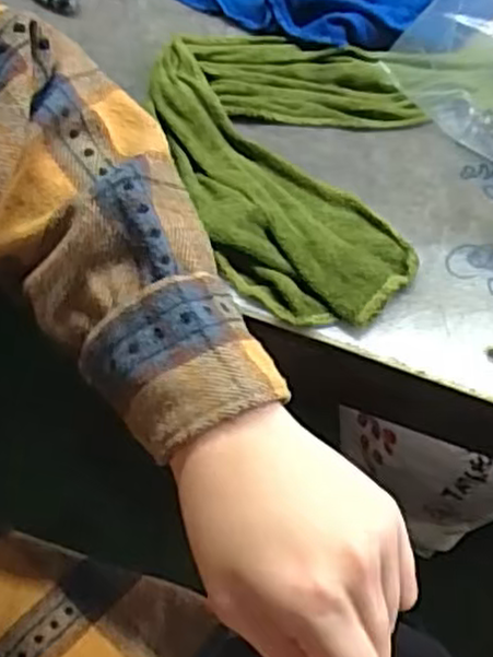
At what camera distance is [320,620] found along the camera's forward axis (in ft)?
0.942

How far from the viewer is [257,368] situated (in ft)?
1.157

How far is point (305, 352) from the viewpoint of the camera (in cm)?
42.4

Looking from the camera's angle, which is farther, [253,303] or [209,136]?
[209,136]

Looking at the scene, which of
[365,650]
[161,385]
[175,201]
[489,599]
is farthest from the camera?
[489,599]

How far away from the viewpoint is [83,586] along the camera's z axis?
0.548 metres

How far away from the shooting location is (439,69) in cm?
53.7

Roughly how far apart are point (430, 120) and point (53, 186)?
265 mm

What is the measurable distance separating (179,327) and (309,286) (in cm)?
9.7

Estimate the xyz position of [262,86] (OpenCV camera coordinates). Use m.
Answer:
(0.011, -0.165, 0.523)

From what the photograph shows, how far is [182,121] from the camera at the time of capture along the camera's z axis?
478mm

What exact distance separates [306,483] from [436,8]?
1.048ft

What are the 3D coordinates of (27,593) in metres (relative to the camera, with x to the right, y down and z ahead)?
(-0.144, 0.172, 0.535)

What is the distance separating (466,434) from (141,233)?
0.204 metres

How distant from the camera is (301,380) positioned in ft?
1.460

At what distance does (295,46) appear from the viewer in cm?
54.8

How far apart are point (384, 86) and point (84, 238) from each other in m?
0.268

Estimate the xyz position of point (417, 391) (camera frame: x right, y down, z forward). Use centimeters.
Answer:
(8.8, 3.2, 41.5)

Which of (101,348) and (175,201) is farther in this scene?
(175,201)

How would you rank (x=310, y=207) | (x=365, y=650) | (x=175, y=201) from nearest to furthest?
(x=365, y=650), (x=175, y=201), (x=310, y=207)

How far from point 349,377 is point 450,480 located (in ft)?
2.286

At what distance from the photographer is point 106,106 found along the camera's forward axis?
1.370 ft
